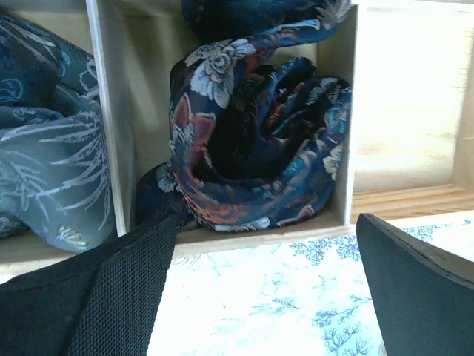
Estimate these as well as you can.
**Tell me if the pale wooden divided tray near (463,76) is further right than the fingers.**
Yes.

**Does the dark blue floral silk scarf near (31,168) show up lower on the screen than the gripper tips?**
No.

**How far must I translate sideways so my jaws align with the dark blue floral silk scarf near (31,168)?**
8.3 centimetres to the left.

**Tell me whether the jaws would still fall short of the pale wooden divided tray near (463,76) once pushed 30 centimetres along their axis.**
No.

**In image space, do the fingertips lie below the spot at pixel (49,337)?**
No.

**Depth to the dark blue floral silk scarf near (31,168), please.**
11.2 centimetres.

